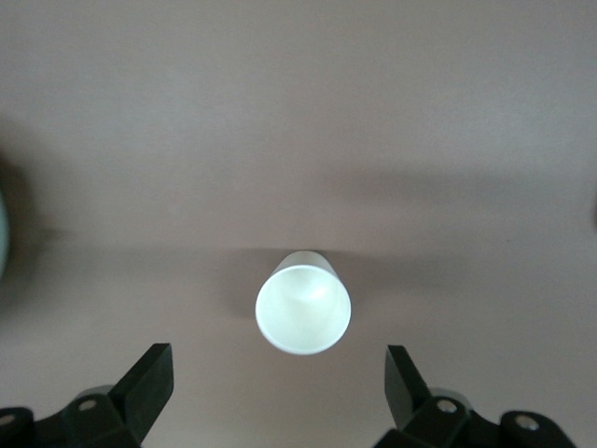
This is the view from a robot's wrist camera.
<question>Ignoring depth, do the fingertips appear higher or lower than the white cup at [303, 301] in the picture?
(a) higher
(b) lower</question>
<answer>(b) lower</answer>
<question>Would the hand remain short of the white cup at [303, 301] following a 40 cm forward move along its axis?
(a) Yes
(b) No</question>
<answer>(b) No</answer>
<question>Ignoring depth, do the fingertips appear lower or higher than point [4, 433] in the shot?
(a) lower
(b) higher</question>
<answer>(b) higher</answer>
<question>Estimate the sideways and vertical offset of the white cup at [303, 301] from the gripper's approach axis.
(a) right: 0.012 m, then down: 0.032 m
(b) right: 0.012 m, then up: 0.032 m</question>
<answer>(a) right: 0.012 m, then down: 0.032 m</answer>
